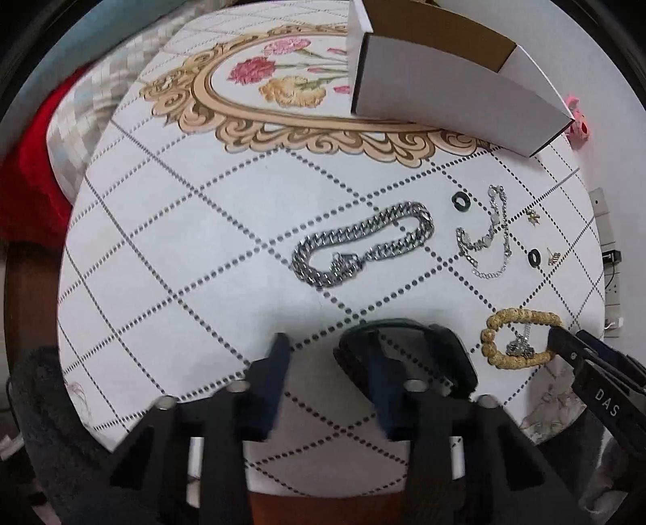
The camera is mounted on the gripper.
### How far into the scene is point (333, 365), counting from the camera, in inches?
About 4.9 inches

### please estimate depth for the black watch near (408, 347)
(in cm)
About 12.8 centimetres

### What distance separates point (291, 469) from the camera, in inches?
About 4.5 inches

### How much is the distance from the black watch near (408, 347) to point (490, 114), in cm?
About 17.4 centimetres

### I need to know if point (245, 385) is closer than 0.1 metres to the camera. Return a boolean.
True

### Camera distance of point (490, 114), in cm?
About 12.2 centimetres

